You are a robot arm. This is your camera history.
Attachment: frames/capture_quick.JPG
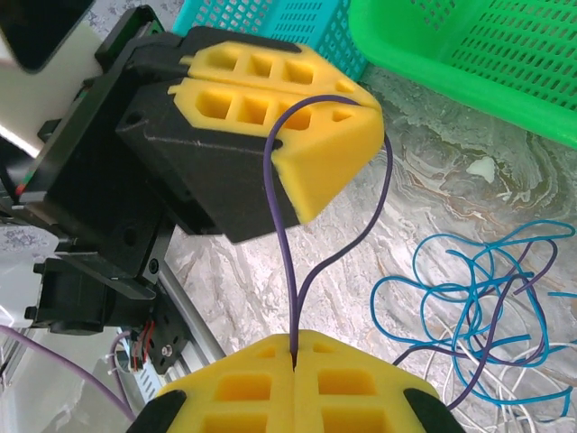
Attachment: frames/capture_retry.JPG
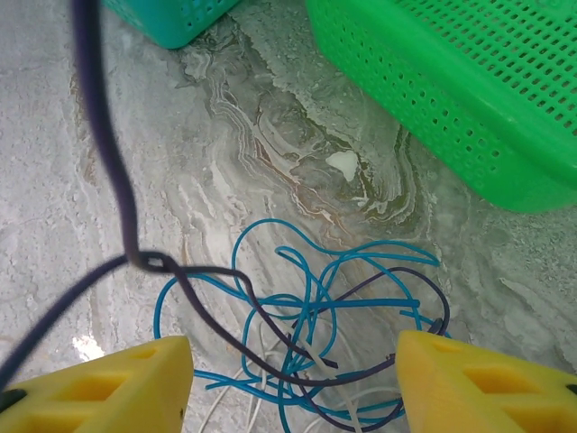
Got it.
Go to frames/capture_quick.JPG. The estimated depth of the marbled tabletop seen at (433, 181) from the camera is 29.2 cm.
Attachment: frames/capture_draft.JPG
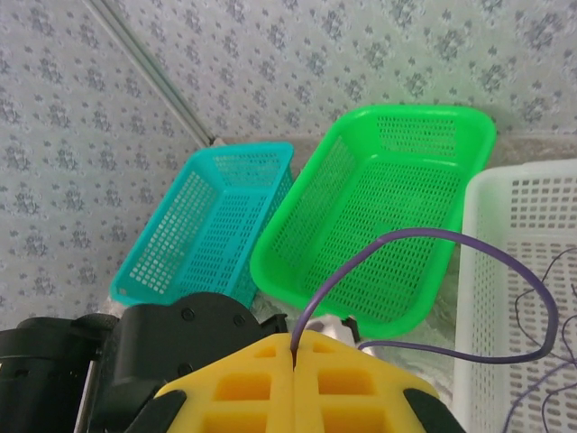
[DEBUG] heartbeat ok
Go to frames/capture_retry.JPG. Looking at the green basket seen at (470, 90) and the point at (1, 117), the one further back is the point at (1, 117).
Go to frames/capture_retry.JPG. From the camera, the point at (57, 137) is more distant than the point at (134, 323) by 5.1 cm.
